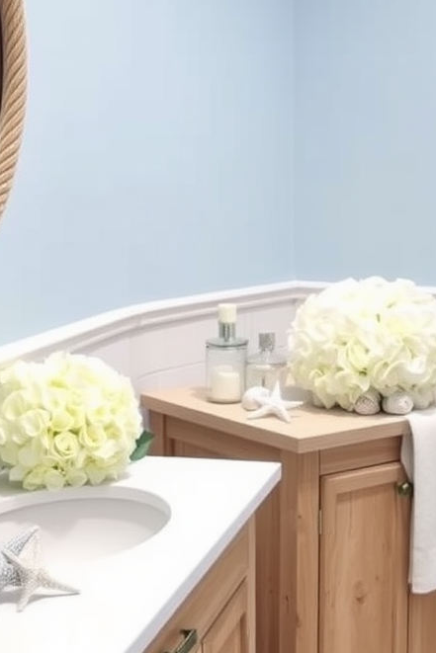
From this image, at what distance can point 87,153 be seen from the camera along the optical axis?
2225 millimetres

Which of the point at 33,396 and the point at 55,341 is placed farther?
the point at 55,341

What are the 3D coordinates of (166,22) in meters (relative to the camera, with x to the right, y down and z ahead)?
(-0.11, -0.67, 2.51)

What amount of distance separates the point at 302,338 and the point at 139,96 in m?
0.61

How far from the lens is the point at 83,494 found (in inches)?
68.7

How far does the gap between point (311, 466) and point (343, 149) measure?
3.60 feet

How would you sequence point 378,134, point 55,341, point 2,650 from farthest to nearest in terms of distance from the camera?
point 378,134
point 55,341
point 2,650

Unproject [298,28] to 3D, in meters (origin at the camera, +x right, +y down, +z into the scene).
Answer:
(0.21, -0.80, 3.04)

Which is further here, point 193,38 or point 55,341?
point 193,38

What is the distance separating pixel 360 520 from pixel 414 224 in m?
0.95

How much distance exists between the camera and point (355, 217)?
3031 millimetres

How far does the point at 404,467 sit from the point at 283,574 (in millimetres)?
336

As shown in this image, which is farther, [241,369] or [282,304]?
[282,304]

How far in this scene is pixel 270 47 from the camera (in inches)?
116

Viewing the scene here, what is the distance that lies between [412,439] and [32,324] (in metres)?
0.82

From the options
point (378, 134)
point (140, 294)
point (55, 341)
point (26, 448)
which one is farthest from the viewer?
point (378, 134)

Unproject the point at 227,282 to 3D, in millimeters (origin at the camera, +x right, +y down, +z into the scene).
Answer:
(25, -110, 2831)

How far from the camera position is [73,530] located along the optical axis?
1.77 meters

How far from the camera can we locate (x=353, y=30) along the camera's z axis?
9.78ft

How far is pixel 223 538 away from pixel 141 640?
12.8 inches

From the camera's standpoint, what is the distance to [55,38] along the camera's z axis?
6.85 feet

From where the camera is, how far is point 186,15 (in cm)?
258

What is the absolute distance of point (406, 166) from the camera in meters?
2.96
